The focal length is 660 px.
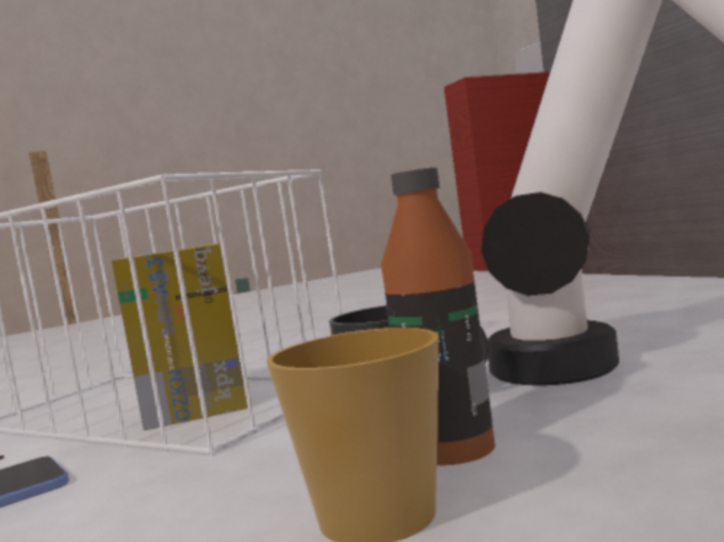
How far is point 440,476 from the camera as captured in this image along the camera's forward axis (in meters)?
0.40

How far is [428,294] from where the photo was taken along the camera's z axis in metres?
0.40

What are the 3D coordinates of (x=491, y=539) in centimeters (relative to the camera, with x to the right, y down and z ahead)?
(6.2, 12.8, 31.2)

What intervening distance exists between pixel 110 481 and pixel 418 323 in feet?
0.83

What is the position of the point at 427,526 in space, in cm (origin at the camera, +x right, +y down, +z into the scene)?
(3.3, 13.1, 33.4)

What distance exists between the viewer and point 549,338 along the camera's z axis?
0.56m

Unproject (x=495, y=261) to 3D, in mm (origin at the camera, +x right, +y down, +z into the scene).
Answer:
(112, -8, 557)

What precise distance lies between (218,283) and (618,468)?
0.37 metres

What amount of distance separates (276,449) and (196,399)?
0.14 metres

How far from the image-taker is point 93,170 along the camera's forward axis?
107.44 inches

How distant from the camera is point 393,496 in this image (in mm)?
318

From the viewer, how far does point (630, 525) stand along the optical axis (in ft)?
1.01

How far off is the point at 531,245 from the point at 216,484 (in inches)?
12.11

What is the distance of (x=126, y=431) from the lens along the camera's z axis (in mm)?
592

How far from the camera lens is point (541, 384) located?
1.804 ft

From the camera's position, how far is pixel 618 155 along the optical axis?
5.593 feet
